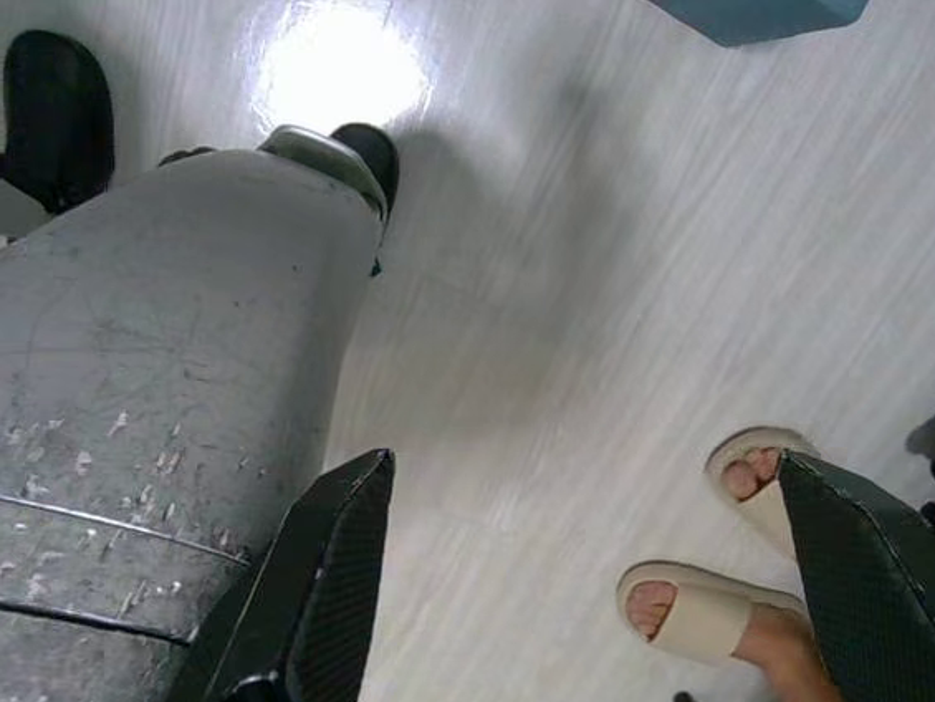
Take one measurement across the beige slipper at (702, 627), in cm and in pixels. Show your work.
Actual size ≈ 9.9 cm
Edge pixels: (694, 660), (718, 574)
Size in the image = √((718 - 694)² + (660 - 574)²) = 89 px
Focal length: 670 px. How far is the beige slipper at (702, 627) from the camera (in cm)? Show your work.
Depth = focal length · actual size / size in the image = 670 · 9.9 / 89 = 74.5 cm
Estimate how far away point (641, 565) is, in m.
0.754
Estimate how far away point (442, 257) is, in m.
0.588
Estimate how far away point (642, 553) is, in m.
0.746
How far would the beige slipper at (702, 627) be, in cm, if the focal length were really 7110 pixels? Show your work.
Depth = focal length · actual size / size in the image = 7110 · 9.9 / 89 = 790.9 cm
